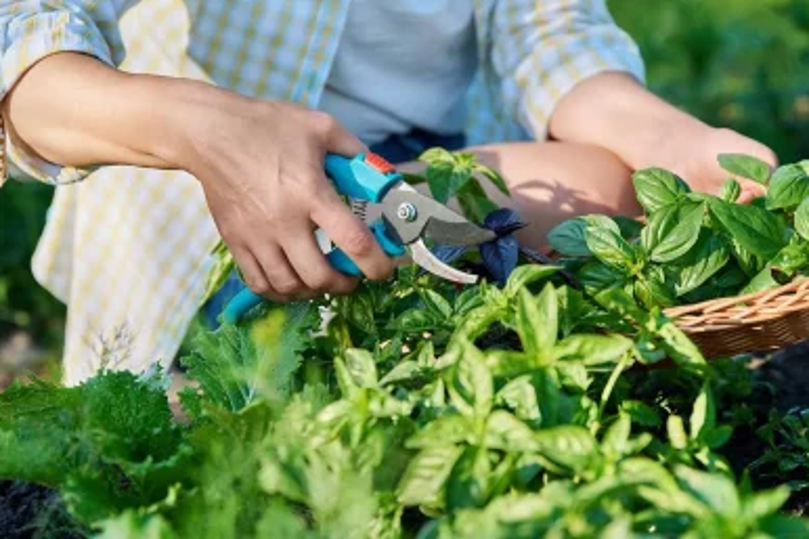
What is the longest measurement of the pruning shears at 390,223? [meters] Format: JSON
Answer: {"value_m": 0.19}
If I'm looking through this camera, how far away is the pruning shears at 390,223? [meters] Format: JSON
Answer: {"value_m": 1.55}
